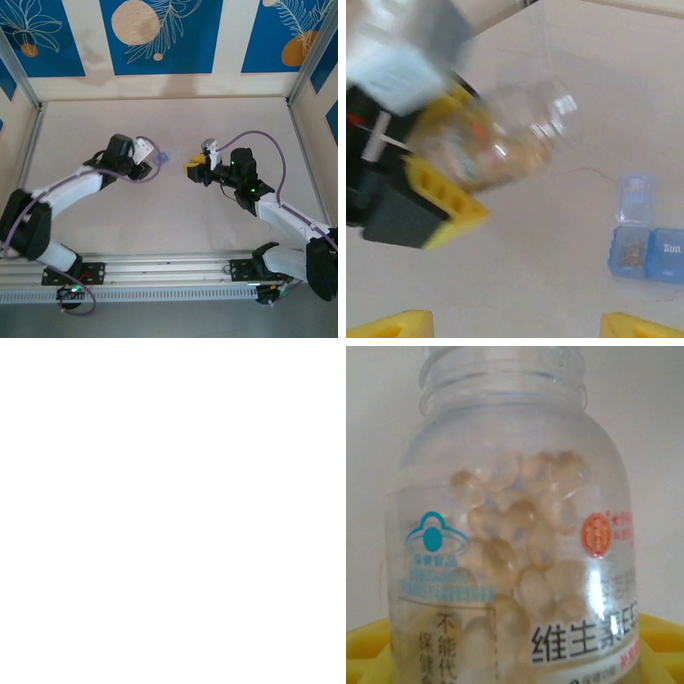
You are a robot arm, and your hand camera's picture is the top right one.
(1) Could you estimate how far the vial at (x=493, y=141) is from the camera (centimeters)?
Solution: I'd say 21.7 cm.
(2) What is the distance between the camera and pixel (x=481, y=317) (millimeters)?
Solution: Close to 326 mm.
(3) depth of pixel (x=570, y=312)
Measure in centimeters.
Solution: About 31.0 cm.
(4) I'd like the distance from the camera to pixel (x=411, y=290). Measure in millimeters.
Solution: Its depth is about 364 mm.
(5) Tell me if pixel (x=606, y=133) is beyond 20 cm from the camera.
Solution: yes
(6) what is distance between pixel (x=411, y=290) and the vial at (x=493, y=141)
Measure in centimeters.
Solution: Straight line: 20.4 cm.
